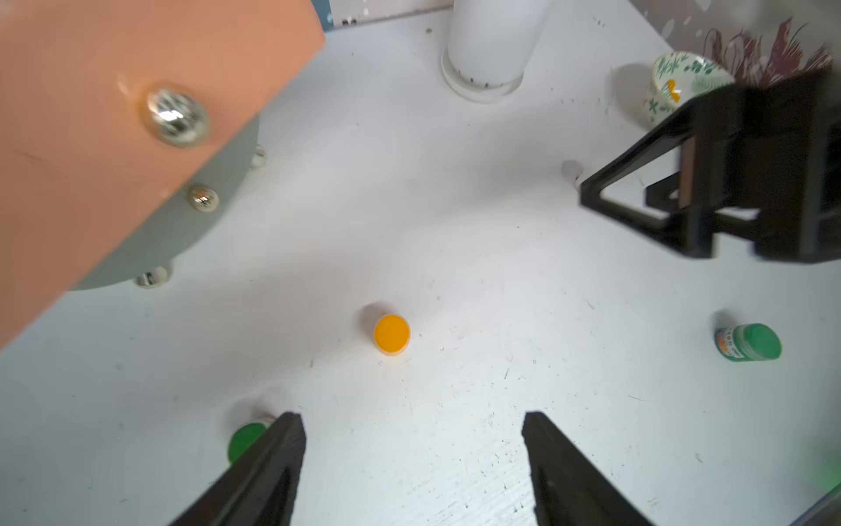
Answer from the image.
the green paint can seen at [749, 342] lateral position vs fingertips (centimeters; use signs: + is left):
-33
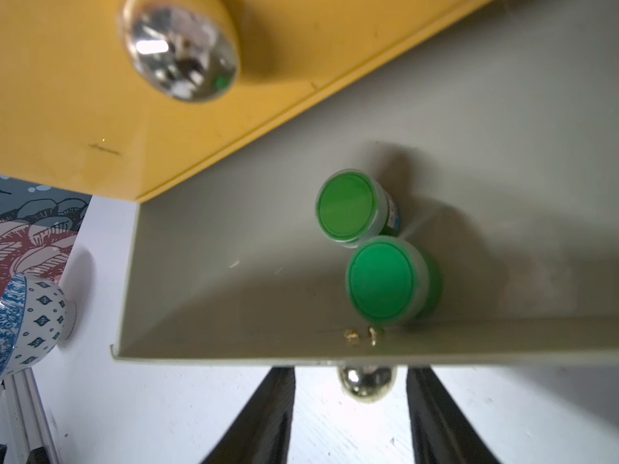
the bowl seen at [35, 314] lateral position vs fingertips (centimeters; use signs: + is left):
37
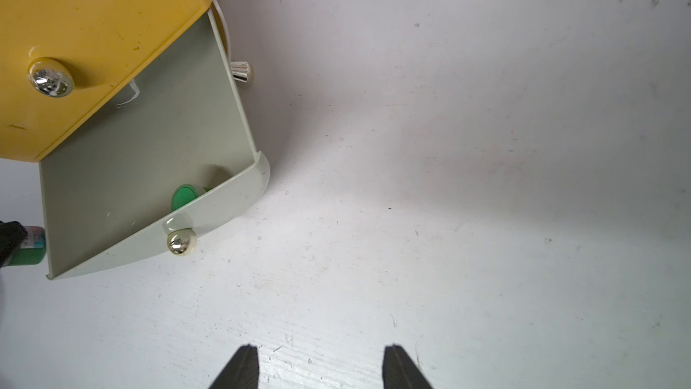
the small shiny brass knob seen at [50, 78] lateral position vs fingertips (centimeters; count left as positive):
18
